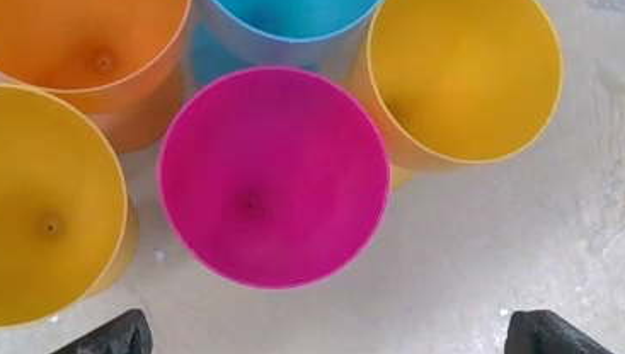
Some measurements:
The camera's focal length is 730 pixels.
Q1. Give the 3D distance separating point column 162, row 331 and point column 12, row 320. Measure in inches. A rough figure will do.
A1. 7 inches

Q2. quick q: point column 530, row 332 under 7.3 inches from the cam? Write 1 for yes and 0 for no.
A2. 1

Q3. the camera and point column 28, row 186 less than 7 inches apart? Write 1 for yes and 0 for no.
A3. 0

